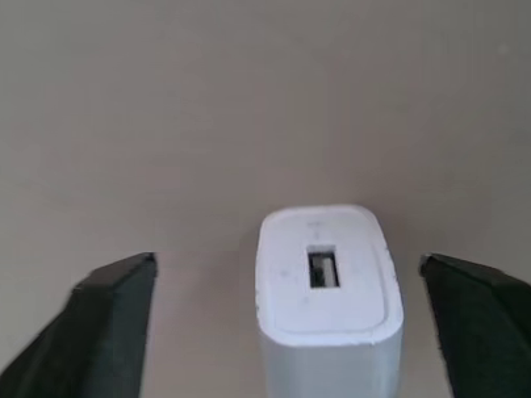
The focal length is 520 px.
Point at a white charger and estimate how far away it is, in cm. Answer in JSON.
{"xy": [330, 335], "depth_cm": 8.2}
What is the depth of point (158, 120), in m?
0.103
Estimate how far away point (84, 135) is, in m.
0.106
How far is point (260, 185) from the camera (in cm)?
10.9
